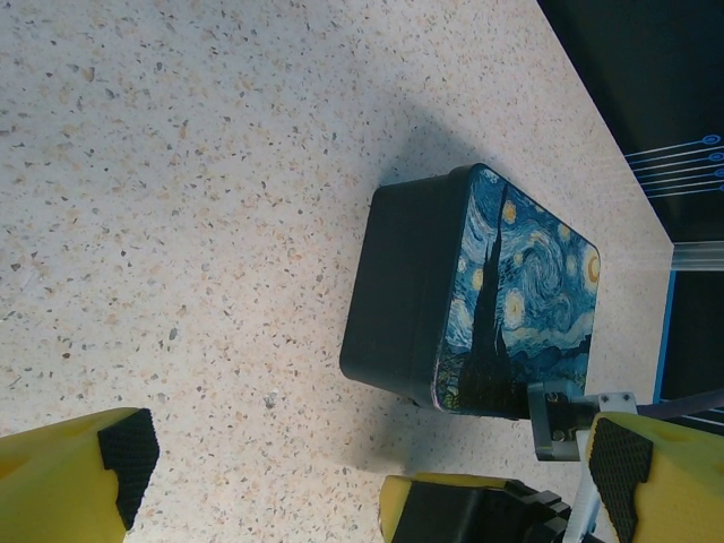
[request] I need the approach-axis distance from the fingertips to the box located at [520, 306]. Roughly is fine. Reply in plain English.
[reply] The along-axis distance from the fingertips to the box located at [520, 306] works out to 15 centimetres.
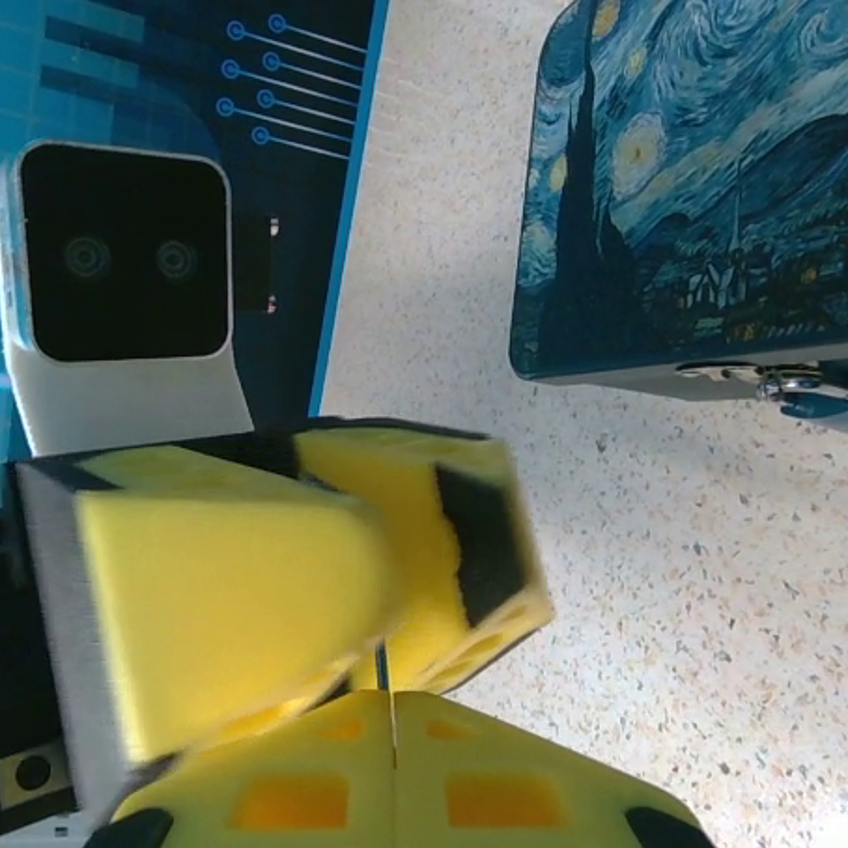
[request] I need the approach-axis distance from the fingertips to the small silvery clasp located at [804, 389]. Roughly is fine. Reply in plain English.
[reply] The along-axis distance from the fingertips to the small silvery clasp located at [804, 389] works out to 11 centimetres.
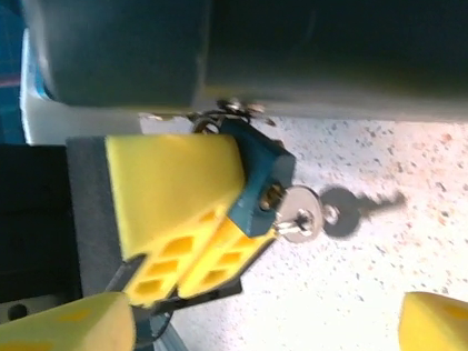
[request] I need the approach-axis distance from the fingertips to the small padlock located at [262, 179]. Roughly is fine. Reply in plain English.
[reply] The along-axis distance from the fingertips to the small padlock located at [262, 179] works out to 3 centimetres.
